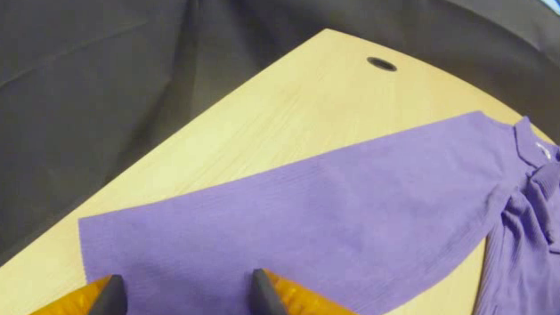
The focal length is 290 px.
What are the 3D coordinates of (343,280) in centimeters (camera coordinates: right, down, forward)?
(4.8, 8.9, 17.1)

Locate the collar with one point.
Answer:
(536,146)

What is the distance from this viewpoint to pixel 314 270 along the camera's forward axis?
17.3 cm

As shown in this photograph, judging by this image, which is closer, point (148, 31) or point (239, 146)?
point (239, 146)

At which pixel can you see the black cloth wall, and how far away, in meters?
[20, 61], 0.355 meters

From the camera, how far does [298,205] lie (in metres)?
0.21

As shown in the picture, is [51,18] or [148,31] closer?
[51,18]

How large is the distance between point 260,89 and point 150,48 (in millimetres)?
529

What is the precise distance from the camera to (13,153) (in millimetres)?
409

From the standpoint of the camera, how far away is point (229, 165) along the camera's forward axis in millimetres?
232

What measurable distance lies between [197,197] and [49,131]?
1.770 ft

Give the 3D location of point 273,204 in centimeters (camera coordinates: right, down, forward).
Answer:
(-0.4, 3.9, 21.0)

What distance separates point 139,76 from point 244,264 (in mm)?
706

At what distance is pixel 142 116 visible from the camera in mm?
744

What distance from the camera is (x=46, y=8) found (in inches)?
14.01

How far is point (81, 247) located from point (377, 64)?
0.56 m

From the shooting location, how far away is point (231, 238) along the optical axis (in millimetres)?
180

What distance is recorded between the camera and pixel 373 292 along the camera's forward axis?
0.17 metres

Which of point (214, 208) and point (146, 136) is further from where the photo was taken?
point (146, 136)
